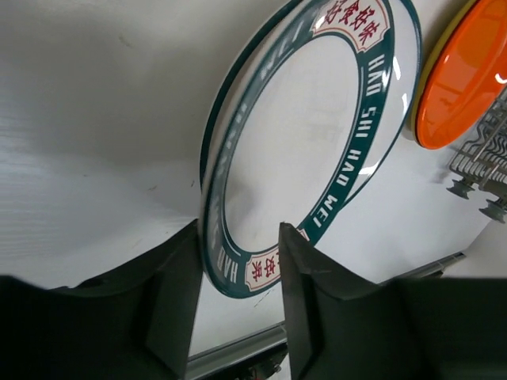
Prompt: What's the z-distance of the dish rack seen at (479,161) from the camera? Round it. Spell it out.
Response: Thirty-nine centimetres

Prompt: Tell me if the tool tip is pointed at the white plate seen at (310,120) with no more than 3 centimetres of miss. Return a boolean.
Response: False

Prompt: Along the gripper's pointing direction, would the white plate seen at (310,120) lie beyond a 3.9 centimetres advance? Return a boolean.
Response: True

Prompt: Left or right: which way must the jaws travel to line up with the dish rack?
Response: Right

